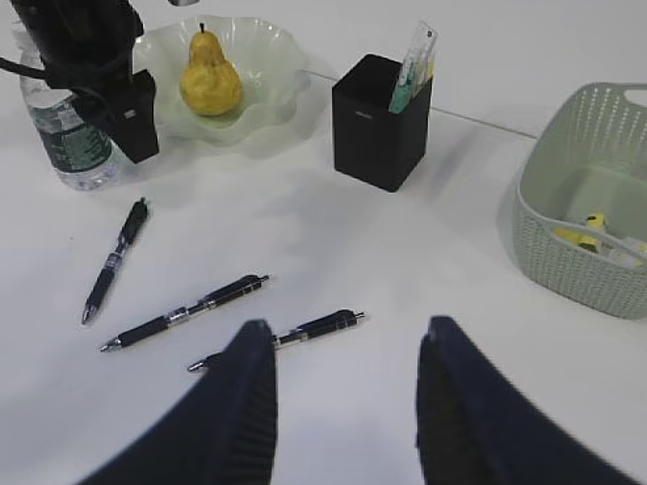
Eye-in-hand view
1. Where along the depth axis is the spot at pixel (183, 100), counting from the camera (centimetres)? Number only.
75.2
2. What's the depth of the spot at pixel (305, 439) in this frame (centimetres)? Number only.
48.2
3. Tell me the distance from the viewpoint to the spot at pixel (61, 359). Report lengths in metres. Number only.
0.540
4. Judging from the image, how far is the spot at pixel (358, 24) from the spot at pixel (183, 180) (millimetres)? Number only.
359
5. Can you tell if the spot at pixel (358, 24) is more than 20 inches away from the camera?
Yes
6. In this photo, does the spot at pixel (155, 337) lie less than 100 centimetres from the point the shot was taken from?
Yes
